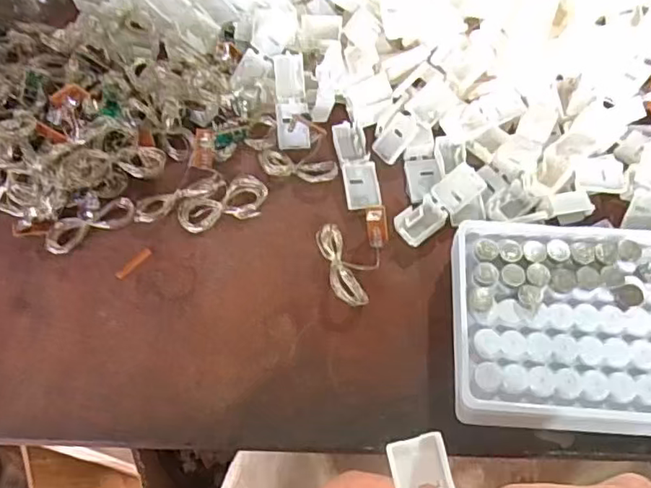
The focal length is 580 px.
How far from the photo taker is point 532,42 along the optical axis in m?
0.331

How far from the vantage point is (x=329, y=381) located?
289mm

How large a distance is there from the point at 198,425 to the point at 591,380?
0.607 ft

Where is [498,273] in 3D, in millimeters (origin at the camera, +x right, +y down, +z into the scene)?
(83, 14, 278)

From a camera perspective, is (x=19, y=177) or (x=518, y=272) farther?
(x=19, y=177)

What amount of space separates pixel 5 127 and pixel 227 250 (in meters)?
0.140

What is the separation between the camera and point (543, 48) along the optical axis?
1.096ft

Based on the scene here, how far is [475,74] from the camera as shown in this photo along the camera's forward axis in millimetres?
339

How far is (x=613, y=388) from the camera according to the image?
25.6 centimetres

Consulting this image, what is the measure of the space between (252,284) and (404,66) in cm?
15.7

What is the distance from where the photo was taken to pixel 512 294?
27.5 cm

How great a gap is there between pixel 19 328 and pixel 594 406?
11.36 inches

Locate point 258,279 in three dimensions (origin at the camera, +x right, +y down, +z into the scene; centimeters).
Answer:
(-3.7, 1.9, 31.5)

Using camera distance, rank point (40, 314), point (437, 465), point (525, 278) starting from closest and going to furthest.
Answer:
point (437, 465), point (525, 278), point (40, 314)

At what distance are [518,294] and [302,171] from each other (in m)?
0.141

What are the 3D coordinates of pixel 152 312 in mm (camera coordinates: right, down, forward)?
(-92, 36, 306)

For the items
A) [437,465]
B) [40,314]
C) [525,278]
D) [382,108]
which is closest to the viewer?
[437,465]

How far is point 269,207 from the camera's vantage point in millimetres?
333

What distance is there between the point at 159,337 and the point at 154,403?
3.4 centimetres

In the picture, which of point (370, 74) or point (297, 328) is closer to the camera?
point (297, 328)

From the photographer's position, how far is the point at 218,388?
289mm

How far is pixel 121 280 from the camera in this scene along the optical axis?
31.7 centimetres

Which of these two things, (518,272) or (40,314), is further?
(40,314)
